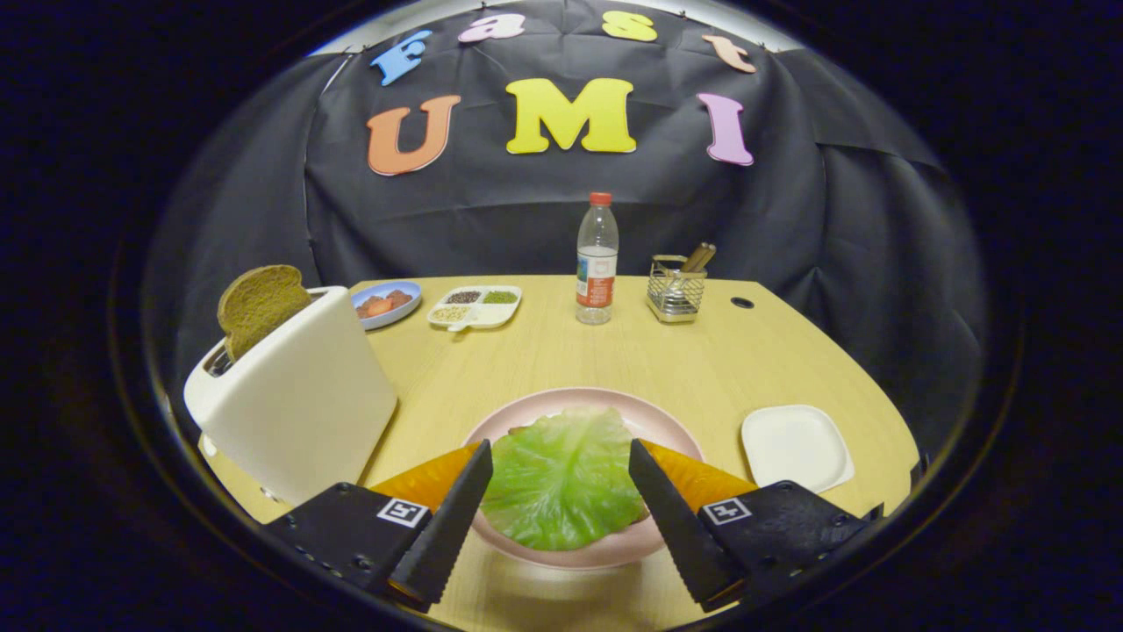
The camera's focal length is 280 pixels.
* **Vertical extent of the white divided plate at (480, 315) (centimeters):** 1.8
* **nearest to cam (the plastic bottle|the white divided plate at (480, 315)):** plastic bottle
